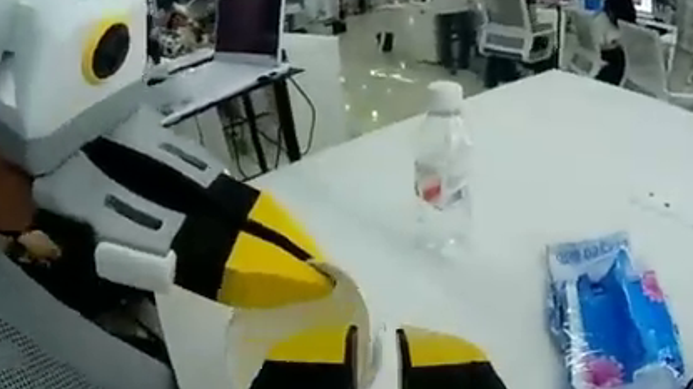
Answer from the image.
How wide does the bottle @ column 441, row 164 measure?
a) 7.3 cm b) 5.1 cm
b) 5.1 cm
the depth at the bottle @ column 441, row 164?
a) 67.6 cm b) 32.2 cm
b) 32.2 cm
